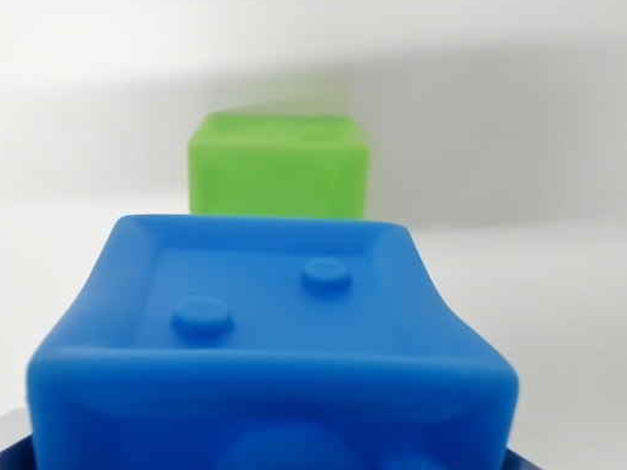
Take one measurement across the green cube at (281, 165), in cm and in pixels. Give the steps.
Physical size ~ 5.2 cm
Endpoints: (189, 163), (366, 168)
Size in the image = sqrt((366 - 189)**2 + (168 - 163)**2) = 177 px
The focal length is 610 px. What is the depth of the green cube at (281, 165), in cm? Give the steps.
Distance from the camera = focal length * physical size / size in the image = 610 * 5.2 / 177 = 17.9 cm
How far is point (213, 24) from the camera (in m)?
0.222
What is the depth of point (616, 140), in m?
0.232
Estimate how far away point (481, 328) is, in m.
0.256
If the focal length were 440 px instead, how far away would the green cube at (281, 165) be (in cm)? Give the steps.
Distance from the camera = focal length * physical size / size in the image = 440 * 5.2 / 177 = 12.9 cm
